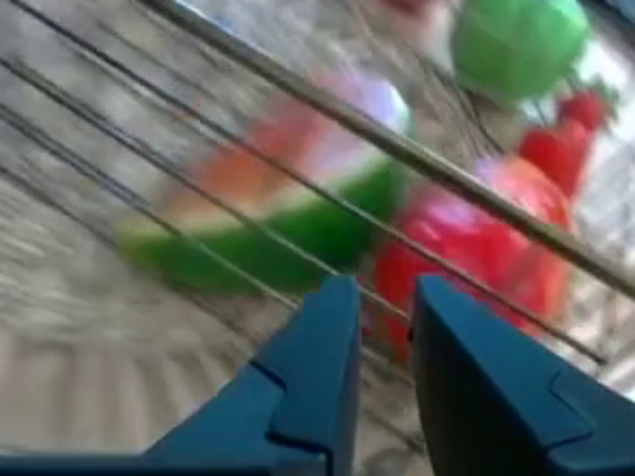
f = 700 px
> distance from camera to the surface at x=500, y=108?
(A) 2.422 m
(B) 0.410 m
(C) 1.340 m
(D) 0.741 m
(B) 0.410 m
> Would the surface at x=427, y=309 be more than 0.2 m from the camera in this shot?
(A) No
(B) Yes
(A) No
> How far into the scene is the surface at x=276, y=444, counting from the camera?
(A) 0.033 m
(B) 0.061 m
(B) 0.061 m
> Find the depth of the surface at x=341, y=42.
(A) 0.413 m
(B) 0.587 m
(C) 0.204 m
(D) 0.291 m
(A) 0.413 m
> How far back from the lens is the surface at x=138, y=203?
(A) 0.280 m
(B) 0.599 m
(A) 0.280 m
